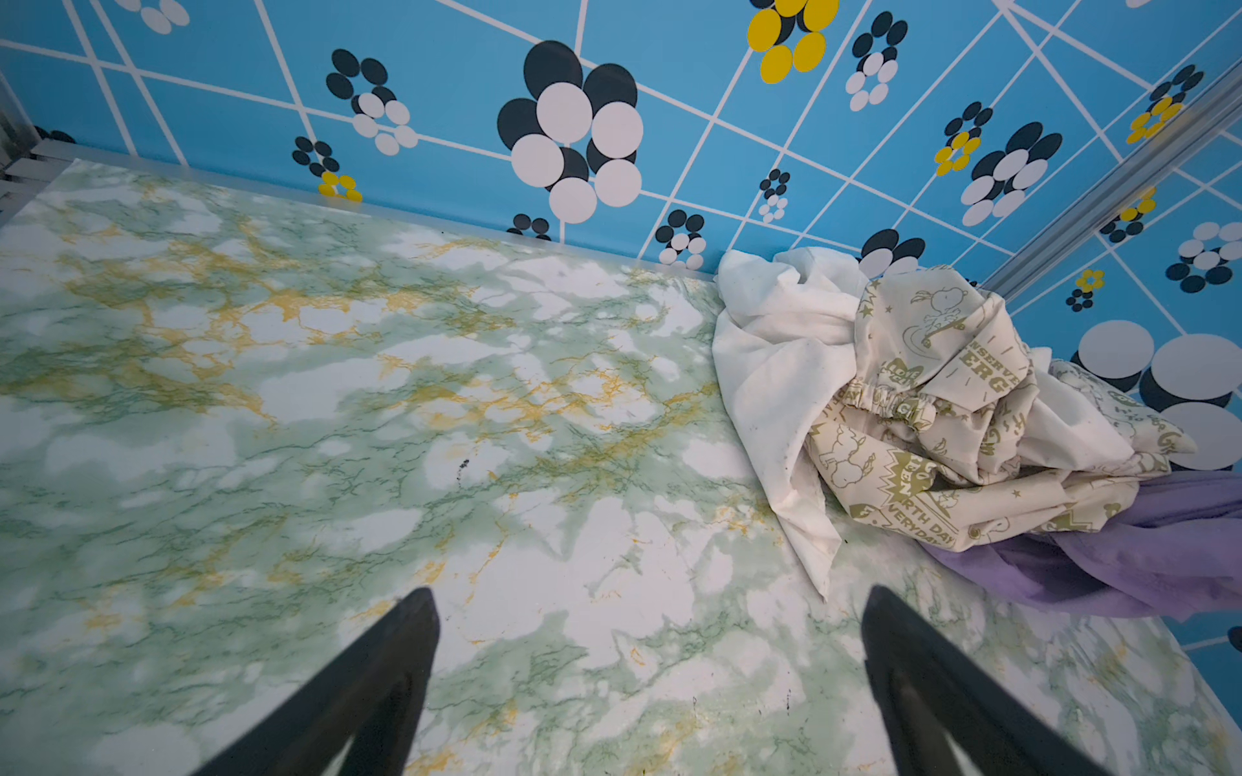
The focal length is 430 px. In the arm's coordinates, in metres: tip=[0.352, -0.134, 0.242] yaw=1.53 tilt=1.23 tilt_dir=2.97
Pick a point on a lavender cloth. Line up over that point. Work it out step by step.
Lavender cloth: at (1162, 561)
Going straight down, the gripper lands at: (504, 720)
Gap right in the image ≈ 0.436 m
Gap up in the image ≈ 0.081 m
Image right, in the arm's axes = (cos(yaw), sin(yaw)) = (cos(1.53), sin(1.53)) = (0.041, 0.999)
Image up, in the arm's axes = (-sin(yaw), cos(yaw)) = (-0.999, 0.041)
Move = gap right * image right + gap up * image up = 0.436 * (0.041, 0.999) + 0.081 * (-0.999, 0.041) = (-0.063, 0.439) m
Goal = tip + move = (0.352, -0.134) + (-0.063, 0.439) = (0.289, 0.305) m
Distance to move = sqrt((-0.063)^2 + 0.439^2) = 0.443 m
Lined up before the move (within 0.02 m)? 0.443 >= 0.02, so no
